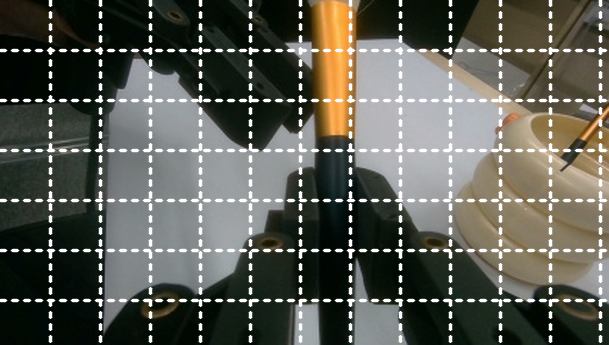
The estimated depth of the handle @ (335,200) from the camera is 0.088 m.
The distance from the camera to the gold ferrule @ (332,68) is 0.088 m.
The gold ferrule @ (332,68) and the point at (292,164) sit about 0.215 m from each other.
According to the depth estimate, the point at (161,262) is 0.211 m from the camera.
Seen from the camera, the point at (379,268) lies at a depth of 0.074 m.
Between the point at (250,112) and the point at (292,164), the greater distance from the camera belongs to the point at (292,164).
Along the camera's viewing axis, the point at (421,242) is 0.068 m out.
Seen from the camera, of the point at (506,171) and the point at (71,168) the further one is the point at (71,168).
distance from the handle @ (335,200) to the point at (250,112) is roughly 0.038 m
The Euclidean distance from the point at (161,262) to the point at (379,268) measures 0.182 m.
